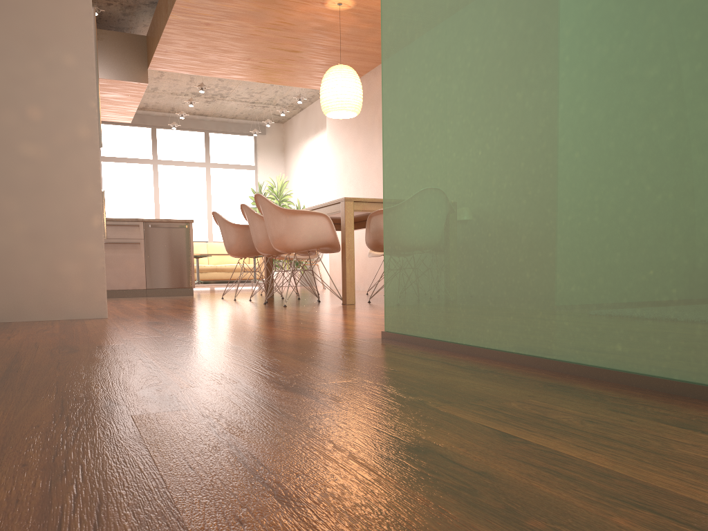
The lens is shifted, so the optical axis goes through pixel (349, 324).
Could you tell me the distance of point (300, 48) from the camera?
273 inches

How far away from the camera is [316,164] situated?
1137 cm

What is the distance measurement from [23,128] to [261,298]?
10.1ft

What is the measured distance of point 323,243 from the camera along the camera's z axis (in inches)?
186

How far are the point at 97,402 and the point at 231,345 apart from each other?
3.06 feet

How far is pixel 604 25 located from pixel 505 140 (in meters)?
0.37

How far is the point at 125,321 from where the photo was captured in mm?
3302

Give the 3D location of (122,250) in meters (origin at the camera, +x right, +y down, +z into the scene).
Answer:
(-2.57, -0.84, 6.90)

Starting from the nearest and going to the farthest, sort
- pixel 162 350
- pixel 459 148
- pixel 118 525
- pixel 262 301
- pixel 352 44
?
1. pixel 118 525
2. pixel 459 148
3. pixel 162 350
4. pixel 262 301
5. pixel 352 44

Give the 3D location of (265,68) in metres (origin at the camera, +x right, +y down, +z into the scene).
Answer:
(-1.04, -3.19, 7.60)

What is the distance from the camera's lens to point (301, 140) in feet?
39.3

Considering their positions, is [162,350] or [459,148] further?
[162,350]

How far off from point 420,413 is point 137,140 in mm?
11987

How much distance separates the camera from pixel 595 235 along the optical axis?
1352 mm

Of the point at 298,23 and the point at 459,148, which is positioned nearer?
the point at 459,148

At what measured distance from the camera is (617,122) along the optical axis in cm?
128

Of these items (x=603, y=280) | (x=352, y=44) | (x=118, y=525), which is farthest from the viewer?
(x=352, y=44)

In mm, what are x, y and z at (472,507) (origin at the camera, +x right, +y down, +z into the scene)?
(128, 191, 637)

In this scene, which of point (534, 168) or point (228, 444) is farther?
point (534, 168)

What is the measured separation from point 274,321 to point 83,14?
2085mm

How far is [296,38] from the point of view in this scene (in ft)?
21.8

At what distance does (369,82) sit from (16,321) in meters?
5.74

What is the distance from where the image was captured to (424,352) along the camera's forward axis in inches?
73.4
